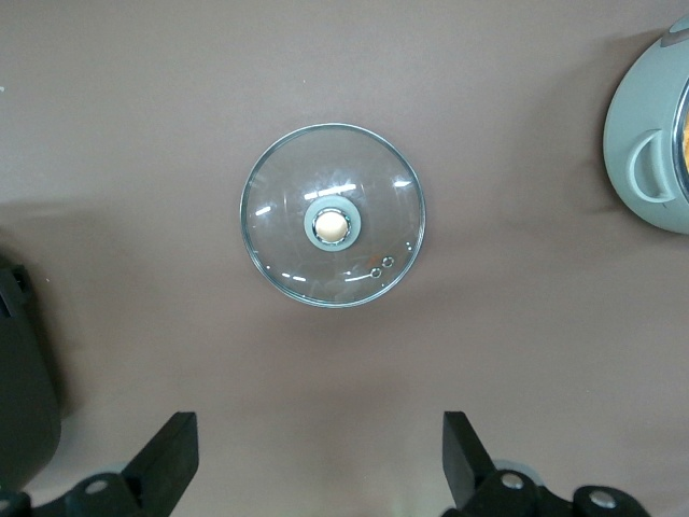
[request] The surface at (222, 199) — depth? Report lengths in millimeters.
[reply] 536 mm
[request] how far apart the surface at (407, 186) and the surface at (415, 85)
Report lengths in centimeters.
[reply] 12 cm
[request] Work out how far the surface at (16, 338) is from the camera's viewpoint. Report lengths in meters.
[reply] 0.54 m
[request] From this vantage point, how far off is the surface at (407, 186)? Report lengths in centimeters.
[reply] 53 cm
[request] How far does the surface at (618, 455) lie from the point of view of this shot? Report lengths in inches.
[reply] 25 in
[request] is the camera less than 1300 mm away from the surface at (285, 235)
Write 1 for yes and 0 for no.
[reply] 1
